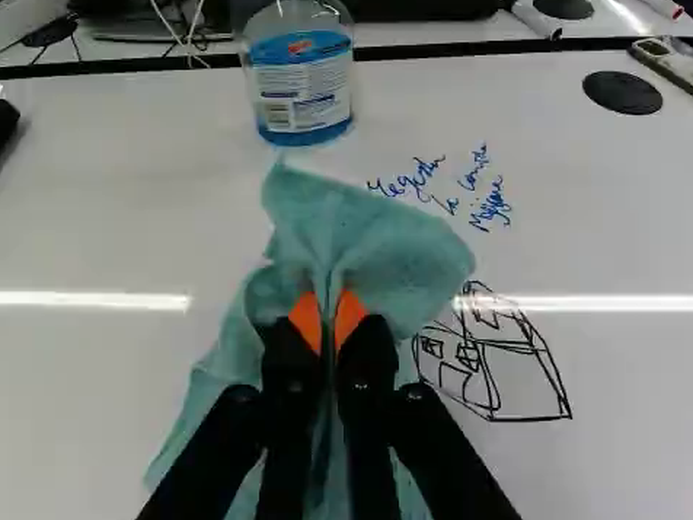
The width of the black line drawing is 102 mm.
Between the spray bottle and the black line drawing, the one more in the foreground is the black line drawing.
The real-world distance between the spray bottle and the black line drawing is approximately 308 mm.
